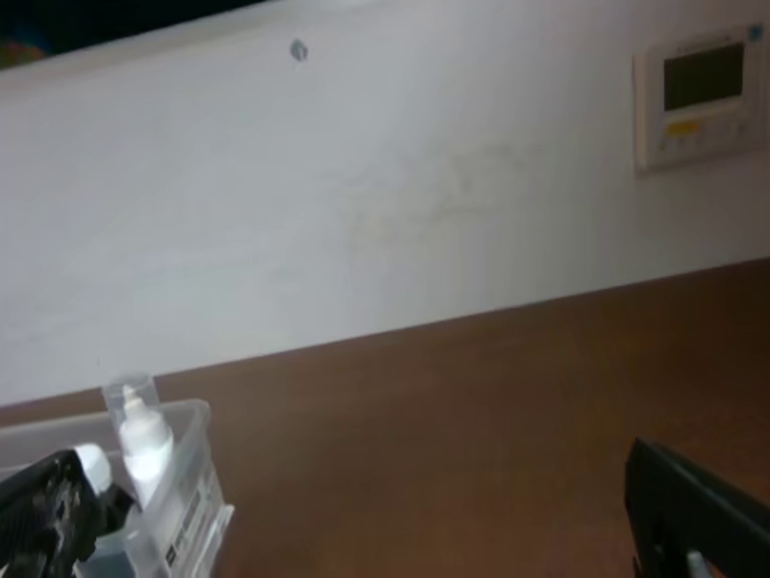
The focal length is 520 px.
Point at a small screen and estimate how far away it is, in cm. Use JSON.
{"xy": [708, 93], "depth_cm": 55.1}
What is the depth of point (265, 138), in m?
0.58
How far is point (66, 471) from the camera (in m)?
0.08
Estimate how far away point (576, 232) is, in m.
0.61
